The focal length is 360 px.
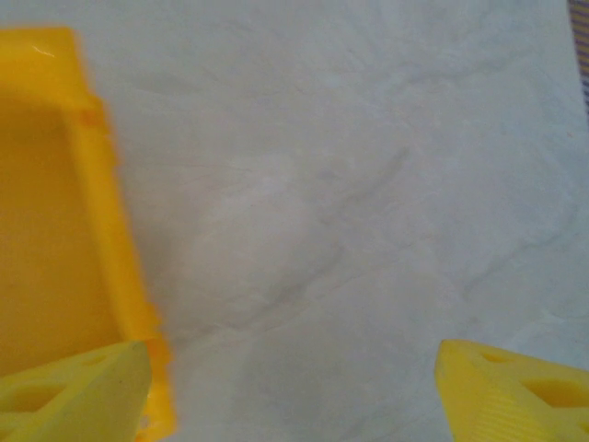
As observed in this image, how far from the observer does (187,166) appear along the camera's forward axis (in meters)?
0.218

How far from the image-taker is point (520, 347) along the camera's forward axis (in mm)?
314

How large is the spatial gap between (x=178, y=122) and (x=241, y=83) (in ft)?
0.163

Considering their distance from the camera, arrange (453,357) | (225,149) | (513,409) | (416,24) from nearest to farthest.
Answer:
(513,409) → (453,357) → (225,149) → (416,24)

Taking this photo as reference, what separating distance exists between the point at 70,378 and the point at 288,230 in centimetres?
17.7

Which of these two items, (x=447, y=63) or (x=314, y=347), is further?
(x=447, y=63)

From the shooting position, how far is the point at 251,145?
9.20 inches

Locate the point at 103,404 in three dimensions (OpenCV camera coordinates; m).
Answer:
(-0.037, 0.037, 0.072)

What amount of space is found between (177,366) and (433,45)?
0.307m

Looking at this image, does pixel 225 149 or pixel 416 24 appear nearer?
pixel 225 149

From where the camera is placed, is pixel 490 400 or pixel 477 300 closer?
pixel 490 400

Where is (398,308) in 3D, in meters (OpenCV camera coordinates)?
(0.082, 0.064, 0.268)

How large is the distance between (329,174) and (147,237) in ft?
0.414

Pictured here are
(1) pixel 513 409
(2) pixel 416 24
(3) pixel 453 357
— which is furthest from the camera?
(2) pixel 416 24

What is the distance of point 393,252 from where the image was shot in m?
0.269

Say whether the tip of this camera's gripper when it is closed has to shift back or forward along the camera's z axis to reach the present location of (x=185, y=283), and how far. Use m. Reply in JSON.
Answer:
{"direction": "forward", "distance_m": 0.121}

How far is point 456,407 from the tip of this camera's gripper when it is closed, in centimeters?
4.0

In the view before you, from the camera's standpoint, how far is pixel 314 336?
242 mm

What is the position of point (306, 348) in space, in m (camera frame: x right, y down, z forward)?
(0.011, 0.084, 0.239)

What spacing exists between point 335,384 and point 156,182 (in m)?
0.176

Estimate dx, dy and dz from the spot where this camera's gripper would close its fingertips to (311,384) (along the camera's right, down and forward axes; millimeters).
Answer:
(14, 73, 146)

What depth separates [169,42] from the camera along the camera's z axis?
218 millimetres

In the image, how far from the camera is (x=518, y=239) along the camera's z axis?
0.321m

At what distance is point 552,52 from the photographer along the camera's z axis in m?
0.355

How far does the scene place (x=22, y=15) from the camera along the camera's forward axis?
0.191 metres

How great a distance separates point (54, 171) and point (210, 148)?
85 mm

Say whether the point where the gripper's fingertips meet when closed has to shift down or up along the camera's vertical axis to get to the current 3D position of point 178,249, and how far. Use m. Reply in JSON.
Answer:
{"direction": "up", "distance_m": 0.019}
